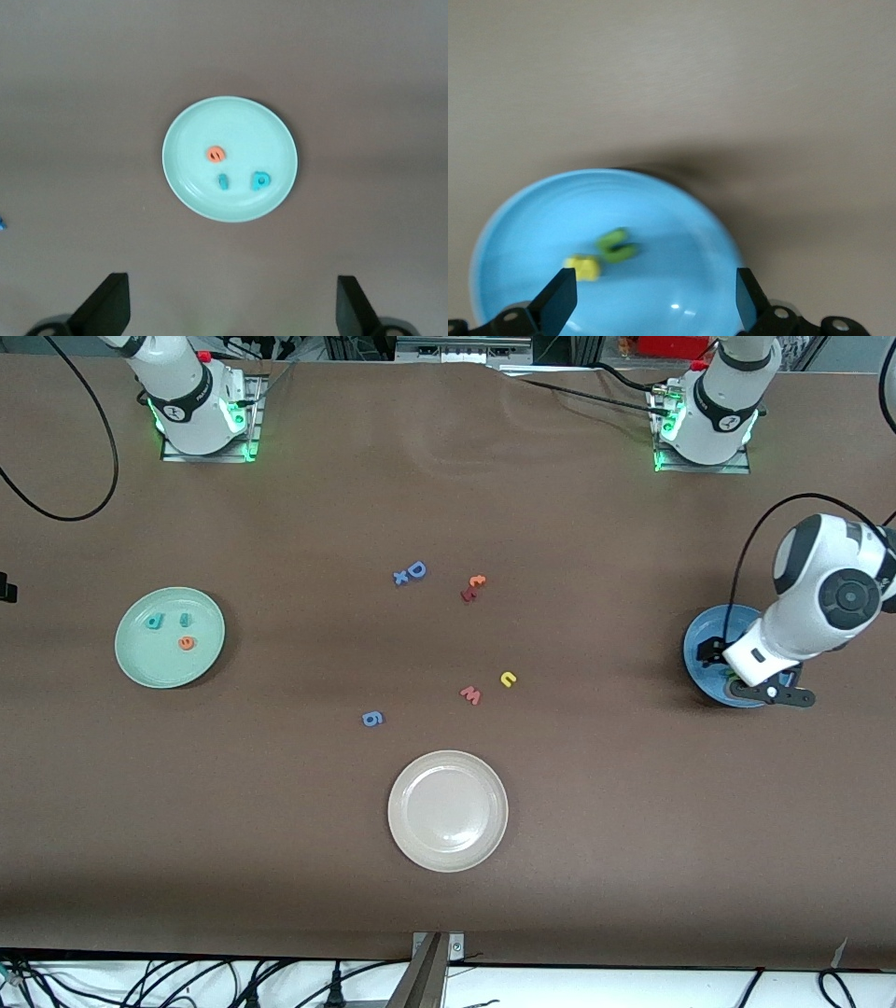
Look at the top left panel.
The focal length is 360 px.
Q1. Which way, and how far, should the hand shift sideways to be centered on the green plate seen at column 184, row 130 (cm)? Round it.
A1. Left by 10 cm.

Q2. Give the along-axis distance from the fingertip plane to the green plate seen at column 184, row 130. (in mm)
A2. 366 mm.

